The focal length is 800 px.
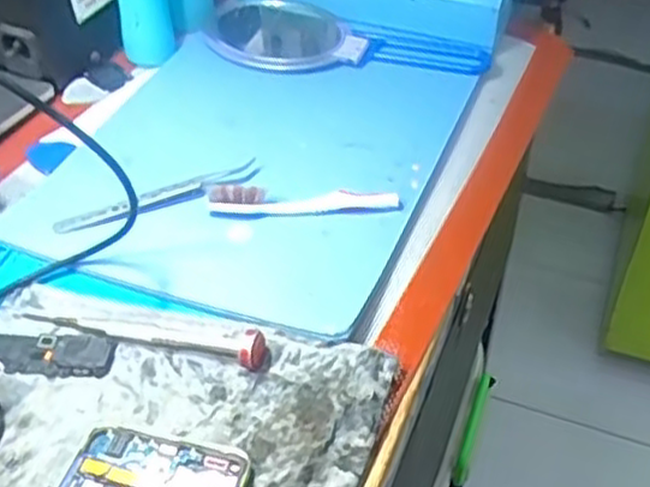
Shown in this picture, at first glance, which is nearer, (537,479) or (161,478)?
(161,478)

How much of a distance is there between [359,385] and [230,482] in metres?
0.074

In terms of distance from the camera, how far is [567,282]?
61.04 inches

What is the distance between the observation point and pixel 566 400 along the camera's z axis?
1.338 meters

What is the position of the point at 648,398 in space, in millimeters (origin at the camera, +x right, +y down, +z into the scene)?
(550, 265, 1341)

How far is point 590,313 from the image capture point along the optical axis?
1.497 m

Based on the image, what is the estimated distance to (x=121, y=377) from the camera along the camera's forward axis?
37.6 cm

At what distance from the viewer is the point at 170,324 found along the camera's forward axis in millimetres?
391

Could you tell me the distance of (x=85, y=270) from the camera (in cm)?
41.9

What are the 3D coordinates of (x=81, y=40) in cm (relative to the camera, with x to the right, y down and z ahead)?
(-16.4, -13.7, 55.0)

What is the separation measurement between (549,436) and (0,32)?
1.092m

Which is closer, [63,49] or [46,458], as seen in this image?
[46,458]

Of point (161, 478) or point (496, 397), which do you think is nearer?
point (161, 478)

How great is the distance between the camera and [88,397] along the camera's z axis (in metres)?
0.366

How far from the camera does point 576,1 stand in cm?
244.0

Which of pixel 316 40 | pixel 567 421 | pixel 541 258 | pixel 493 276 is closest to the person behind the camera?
pixel 316 40

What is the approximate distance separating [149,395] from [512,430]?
3.520ft

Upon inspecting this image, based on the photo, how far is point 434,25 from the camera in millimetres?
592

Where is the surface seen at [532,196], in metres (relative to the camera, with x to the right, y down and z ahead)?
(0.459, -0.105, 1.756)

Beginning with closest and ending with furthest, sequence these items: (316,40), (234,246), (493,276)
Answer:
(234,246)
(316,40)
(493,276)

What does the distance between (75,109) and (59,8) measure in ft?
0.210

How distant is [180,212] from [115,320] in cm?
7.7

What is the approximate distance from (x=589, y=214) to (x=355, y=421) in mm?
1495
